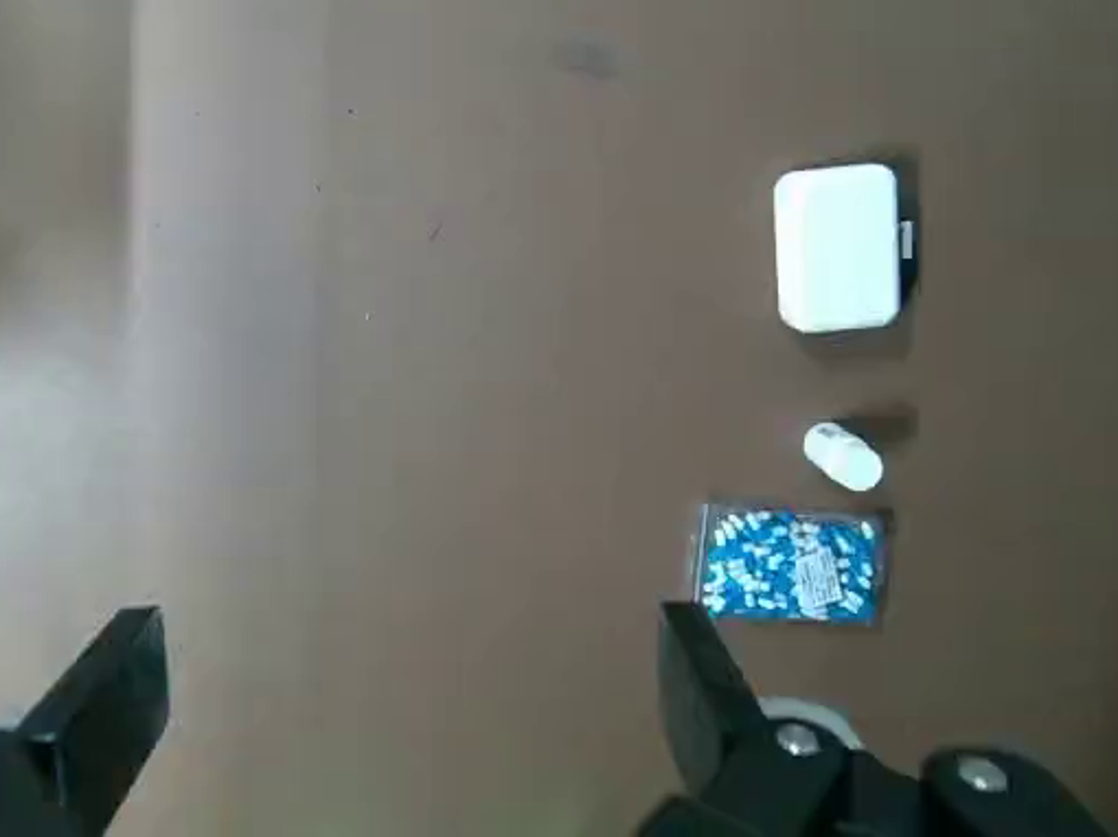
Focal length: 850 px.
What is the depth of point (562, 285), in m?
0.590
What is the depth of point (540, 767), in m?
0.646
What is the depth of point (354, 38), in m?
0.563
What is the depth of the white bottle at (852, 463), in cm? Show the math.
Real span ≈ 5.5 cm
Edges: (812, 430), (876, 483)
Apparent span = √((876 - 812)² + (483 - 430)²) = 83 px
Depth = focal length · real span / apparent span = 850 · 5.5 / 83 = 56.3 cm
